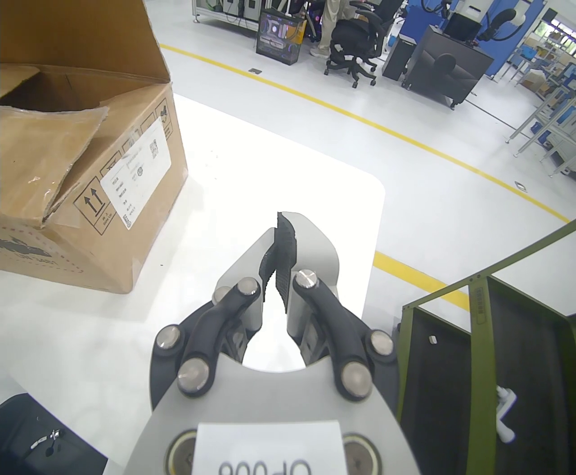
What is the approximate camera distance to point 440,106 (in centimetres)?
259.8

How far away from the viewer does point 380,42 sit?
2.146m

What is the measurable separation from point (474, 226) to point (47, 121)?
6.687ft

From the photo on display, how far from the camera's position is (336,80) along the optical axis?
239.3 cm

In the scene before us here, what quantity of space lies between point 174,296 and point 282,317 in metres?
0.148

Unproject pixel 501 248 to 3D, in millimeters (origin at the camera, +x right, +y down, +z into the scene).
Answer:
(1534, 111, 1369)

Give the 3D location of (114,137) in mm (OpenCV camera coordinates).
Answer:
(-164, -95, 210)

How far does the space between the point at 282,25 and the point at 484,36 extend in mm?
2374

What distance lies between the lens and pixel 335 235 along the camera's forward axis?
0.391 metres

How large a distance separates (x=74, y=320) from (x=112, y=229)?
0.135 m

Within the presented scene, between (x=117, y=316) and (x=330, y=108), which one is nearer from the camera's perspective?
(x=117, y=316)

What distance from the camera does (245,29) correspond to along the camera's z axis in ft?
9.507

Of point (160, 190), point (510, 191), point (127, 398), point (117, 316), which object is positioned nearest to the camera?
point (127, 398)

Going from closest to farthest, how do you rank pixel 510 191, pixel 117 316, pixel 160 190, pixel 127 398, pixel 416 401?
pixel 127 398 → pixel 117 316 → pixel 160 190 → pixel 416 401 → pixel 510 191

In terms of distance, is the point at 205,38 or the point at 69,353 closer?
the point at 69,353

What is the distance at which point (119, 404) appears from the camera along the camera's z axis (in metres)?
0.219

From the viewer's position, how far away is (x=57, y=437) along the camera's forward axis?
41.2 centimetres

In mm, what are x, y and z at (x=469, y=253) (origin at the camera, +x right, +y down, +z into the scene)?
(1204, 139, 1286)

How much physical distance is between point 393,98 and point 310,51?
51.35 inches

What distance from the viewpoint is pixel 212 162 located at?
44.2 cm

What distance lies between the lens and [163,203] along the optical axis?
332 mm

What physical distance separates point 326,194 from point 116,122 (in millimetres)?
351

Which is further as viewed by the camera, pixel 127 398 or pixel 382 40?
pixel 382 40
